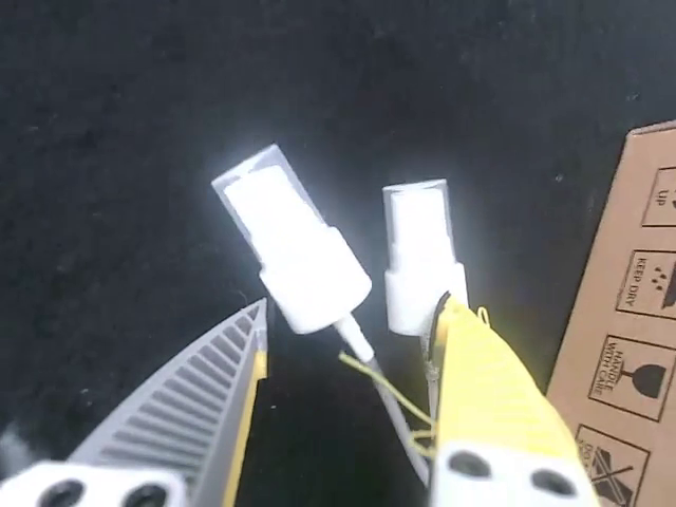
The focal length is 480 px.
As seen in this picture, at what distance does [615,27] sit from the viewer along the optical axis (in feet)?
0.55

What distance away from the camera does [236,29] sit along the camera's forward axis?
0.11m

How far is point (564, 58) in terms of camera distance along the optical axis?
0.16m

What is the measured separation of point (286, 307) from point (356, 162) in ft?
0.15

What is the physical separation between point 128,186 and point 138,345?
36mm

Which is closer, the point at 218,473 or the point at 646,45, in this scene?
the point at 218,473

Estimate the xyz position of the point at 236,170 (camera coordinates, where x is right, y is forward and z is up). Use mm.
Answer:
(-22, 115, 18)

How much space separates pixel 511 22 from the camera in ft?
0.48

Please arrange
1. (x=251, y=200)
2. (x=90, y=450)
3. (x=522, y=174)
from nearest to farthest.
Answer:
(x=90, y=450) < (x=251, y=200) < (x=522, y=174)

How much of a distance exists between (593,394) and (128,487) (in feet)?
0.48

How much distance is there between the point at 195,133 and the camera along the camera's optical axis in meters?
0.11

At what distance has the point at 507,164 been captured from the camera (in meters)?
0.15

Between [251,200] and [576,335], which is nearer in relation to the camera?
[251,200]

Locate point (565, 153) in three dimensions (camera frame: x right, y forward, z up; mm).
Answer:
(80, 160, 31)

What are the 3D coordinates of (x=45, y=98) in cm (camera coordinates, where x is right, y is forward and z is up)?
(-5.7, 9.8, 3.0)

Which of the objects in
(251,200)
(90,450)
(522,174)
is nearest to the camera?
(90,450)

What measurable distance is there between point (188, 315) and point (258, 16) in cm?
7.3

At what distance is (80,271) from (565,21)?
163 millimetres

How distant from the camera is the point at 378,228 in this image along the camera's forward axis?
13.6 cm

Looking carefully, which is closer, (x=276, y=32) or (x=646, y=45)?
(x=276, y=32)

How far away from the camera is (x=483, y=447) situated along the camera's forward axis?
7.9 centimetres

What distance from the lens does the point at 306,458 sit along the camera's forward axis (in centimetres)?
13.3

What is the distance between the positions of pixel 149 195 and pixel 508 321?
0.12 metres
